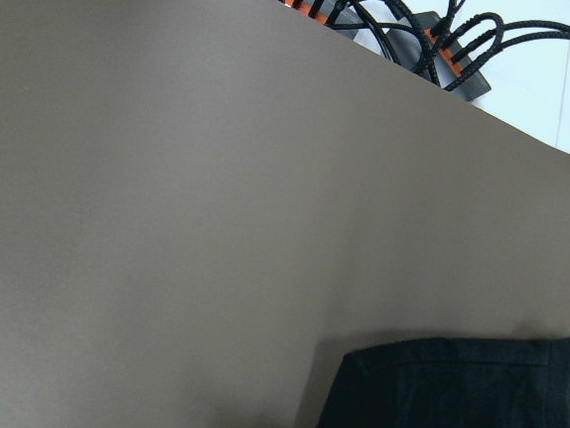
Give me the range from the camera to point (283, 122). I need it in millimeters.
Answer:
It's roughly 286 millimeters from the lens.
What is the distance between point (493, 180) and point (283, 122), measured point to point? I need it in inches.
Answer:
Close to 6.1 inches.
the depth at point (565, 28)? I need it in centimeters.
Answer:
I'd estimate 35.8 centimeters.
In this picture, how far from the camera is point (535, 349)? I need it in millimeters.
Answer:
It's about 291 millimeters away.
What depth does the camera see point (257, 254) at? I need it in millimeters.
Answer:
The camera is 255 millimeters from point (257, 254).
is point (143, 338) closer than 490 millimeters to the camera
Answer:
yes
